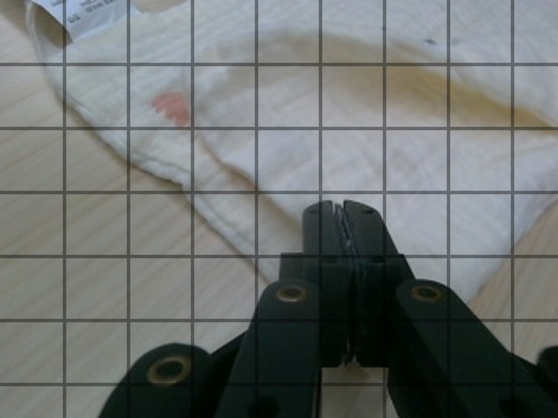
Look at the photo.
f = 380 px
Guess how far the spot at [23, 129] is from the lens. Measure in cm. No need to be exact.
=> 13
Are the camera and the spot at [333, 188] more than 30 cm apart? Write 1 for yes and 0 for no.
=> 0
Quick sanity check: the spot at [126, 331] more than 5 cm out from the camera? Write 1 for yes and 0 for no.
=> 1
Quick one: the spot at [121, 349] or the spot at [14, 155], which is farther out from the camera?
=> spot at [14, 155]
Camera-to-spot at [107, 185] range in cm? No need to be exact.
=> 12
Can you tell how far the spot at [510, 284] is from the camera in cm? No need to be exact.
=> 11
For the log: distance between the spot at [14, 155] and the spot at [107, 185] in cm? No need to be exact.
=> 3
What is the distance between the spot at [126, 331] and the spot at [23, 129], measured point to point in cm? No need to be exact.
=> 8
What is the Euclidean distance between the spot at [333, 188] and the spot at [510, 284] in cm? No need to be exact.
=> 6
